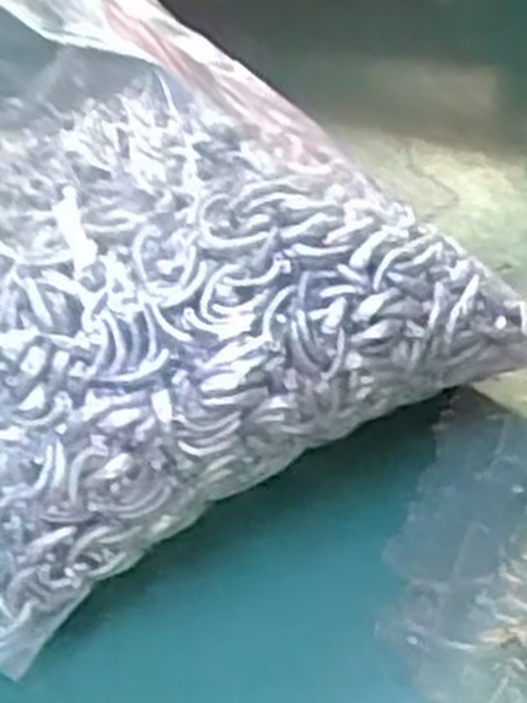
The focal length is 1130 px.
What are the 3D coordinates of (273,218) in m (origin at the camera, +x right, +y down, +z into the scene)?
(0.003, -0.037, 0.332)

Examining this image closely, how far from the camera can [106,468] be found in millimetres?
322

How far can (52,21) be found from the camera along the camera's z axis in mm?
331

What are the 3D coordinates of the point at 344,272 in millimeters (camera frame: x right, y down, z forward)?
(24, -22, 332)

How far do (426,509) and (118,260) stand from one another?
12.7cm

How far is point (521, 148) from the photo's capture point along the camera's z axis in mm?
478

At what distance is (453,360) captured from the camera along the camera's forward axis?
35.5 centimetres

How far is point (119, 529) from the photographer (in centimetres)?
33.0

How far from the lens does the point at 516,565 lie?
0.342 meters

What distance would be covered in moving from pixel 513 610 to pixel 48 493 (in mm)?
143

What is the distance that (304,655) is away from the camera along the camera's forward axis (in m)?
0.334

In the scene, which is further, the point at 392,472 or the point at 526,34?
the point at 526,34

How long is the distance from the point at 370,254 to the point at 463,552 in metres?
0.098

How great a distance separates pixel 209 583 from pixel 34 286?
4.10 inches

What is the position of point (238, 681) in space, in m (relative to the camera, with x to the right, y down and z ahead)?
(-0.008, 0.099, 0.330)

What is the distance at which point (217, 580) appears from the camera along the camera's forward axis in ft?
1.155

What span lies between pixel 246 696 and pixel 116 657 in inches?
1.63

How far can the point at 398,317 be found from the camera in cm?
33.7

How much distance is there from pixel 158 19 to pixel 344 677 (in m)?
0.243
